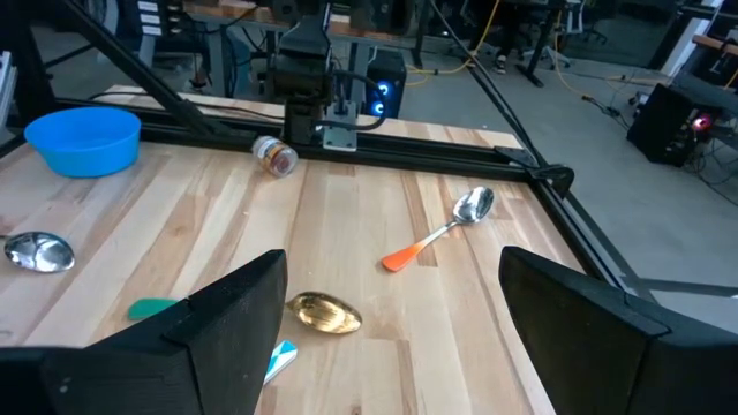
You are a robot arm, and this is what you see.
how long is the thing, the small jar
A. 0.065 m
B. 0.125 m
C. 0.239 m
A
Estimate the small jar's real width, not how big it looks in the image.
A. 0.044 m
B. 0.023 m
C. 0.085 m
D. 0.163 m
A
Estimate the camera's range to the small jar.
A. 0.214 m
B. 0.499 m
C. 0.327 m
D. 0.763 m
B
